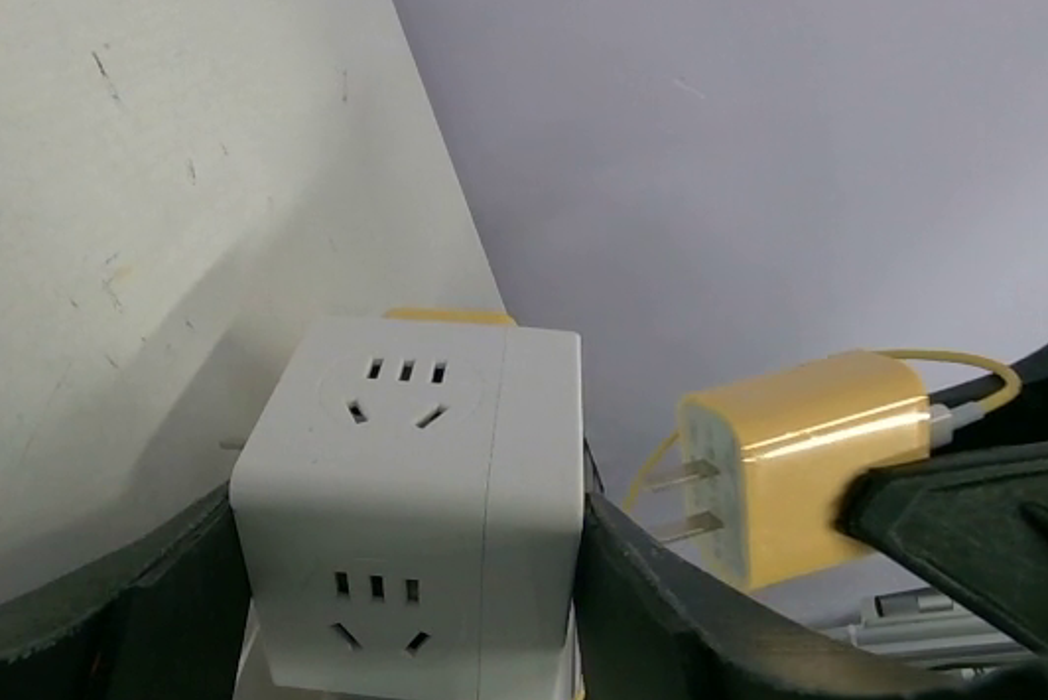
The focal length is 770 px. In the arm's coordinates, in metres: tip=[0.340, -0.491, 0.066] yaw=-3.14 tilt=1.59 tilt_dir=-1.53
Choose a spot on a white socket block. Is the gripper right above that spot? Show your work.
White socket block: pixel (406, 484)
Where the gripper would land: (204, 553)
Gap right in the picture: about -0.021 m, after correcting for the viewing angle (in raw pixels, the point is right of the landing spot)
Gap up in the picture: about -0.012 m, after correcting for the viewing angle (in raw pixels, the point is above the landing spot)
Picture right, in the arm's axes = (cos(yaw), sin(yaw)) = (cos(-3.14), sin(-3.14)) = (-1.000, -0.002)
Picture up, in the arm's axes = (-sin(yaw), cos(yaw)) = (0.002, -1.000)
Move = gap right * picture right + gap up * picture up = -0.021 * (-1.000, -0.002) + (-0.012) * (0.002, -1.000) = (0.021, 0.012) m
Goal = tip + move = (0.340, -0.491) + (0.021, 0.012) = (0.361, -0.479) m
Distance to move = sqrt(0.021^2 + 0.012^2) = 0.024 m
Lined up (within 0.02 m)? 0.024 >= 0.02, so no
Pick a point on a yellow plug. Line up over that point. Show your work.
Yellow plug: pixel (775, 446)
Where the gripper would land: (204, 553)
Gap right in the picture: about 0.022 m
Gap up in the picture: about 0.010 m
Picture right, in the arm's axes = (cos(yaw), sin(yaw)) = (cos(-3.14), sin(-3.14)) = (-1.000, -0.002)
Picture up, in the arm's axes = (-sin(yaw), cos(yaw)) = (0.002, -1.000)
Move = gap right * picture right + gap up * picture up = 0.022 * (-1.000, -0.002) + 0.010 * (0.002, -1.000) = (-0.022, -0.010) m
Goal = tip + move = (0.340, -0.491) + (-0.022, -0.010) = (0.318, -0.501) m
Distance to move = sqrt((-0.022)^2 + (-0.010)^2) = 0.024 m
Lined up already (within 0.02 m)? 0.024 >= 0.02, so no
